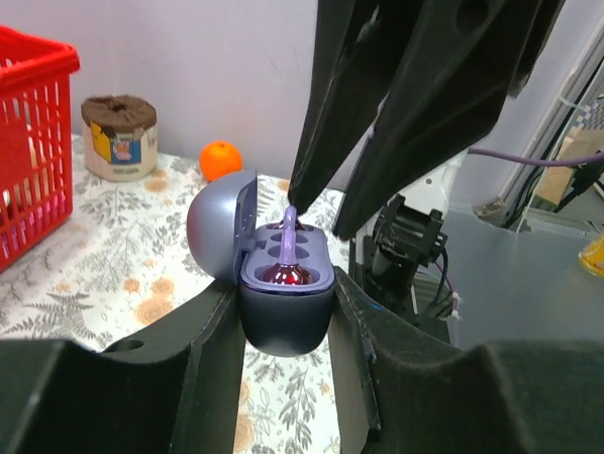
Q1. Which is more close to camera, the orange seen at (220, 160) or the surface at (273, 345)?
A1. The surface at (273, 345).

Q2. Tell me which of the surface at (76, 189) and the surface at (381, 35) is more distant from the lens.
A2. The surface at (76, 189).

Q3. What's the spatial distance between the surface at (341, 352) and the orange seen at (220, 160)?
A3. Approx. 61.8 centimetres.

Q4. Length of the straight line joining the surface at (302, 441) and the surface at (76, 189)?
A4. Approx. 52.2 centimetres.

